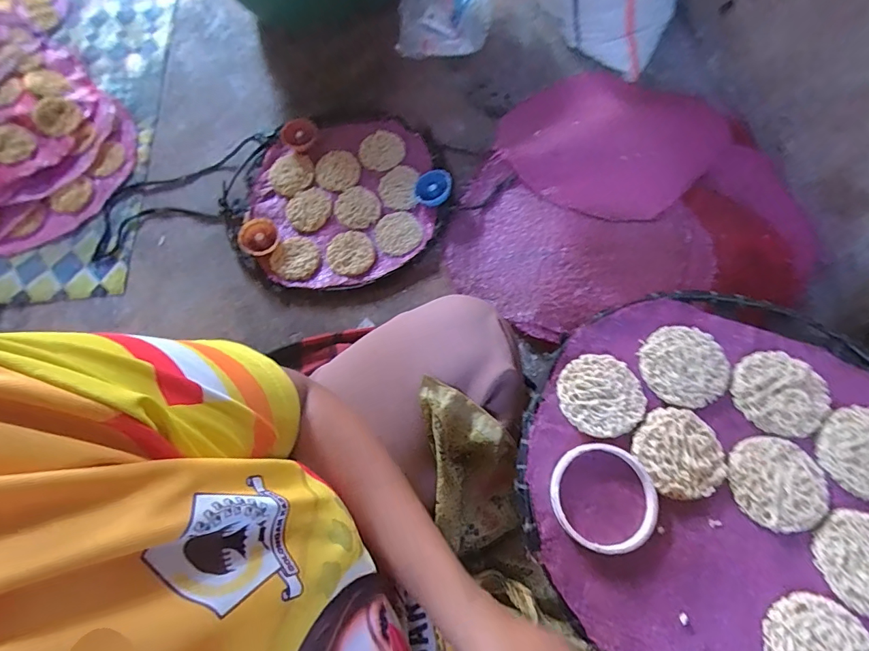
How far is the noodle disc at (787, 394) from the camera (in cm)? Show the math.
Edge pixels: (730, 392), (830, 392)
True size ~ 9.1 cm
Apparent size = 830 - 730 = 100 px
Focal length ~ 440 px
Distance from the camera = focal length * true size / apparent size = 440 * 9.1 / 100 = 40.0 cm
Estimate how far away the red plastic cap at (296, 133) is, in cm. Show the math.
Edge pixels: (279, 135), (317, 135)
True size ~ 6.6 cm
Apparent size = 317 - 279 = 38 px
Distance from the camera = focal length * true size / apparent size = 440 * 6.6 / 38 = 76.4 cm
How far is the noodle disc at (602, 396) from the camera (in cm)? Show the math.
Edge pixels: (557, 396), (646, 396)
True size ~ 8.3 cm
Apparent size = 646 - 557 = 89 px
Distance from the camera = focal length * true size / apparent size = 440 * 8.3 / 89 = 41.0 cm
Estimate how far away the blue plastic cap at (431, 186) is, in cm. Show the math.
Edge pixels: (433, 169), (433, 207)
True size ~ 6.2 cm
Apparent size = 207 - 169 = 38 px
Distance from the camera = focal length * true size / apparent size = 440 * 6.2 / 38 = 71.8 cm
